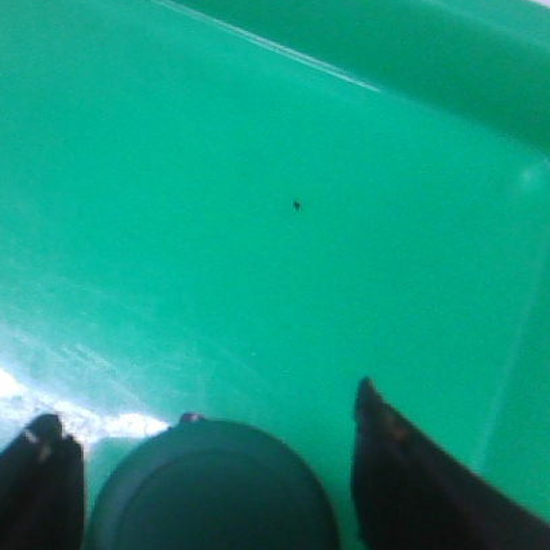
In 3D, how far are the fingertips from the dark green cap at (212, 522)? 0.6 in
